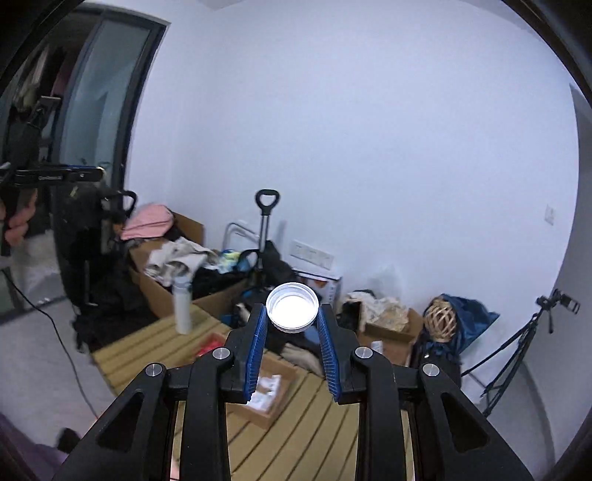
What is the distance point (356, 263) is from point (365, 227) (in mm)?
191

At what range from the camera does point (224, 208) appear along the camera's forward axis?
146.2 centimetres

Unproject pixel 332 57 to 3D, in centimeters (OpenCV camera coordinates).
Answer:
(23.1, -110.8, 93.1)

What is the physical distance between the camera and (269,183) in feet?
4.211

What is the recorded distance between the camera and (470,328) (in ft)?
2.451

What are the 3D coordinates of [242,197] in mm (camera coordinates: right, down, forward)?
(-310, -334, 1382)

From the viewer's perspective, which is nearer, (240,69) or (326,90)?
(326,90)

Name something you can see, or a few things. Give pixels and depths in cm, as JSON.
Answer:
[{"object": "slatted table", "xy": [315, 418], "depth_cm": 53.8}]

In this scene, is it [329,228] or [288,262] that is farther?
[288,262]

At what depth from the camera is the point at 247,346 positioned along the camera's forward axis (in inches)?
3.31

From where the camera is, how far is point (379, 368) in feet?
0.219

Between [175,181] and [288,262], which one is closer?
[288,262]

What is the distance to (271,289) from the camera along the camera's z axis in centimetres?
109.2

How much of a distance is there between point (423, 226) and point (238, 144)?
3.872 feet

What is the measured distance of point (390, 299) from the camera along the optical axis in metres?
0.995

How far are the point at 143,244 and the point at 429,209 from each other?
5.659ft

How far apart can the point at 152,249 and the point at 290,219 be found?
92.9 cm

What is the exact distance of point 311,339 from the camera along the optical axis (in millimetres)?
958
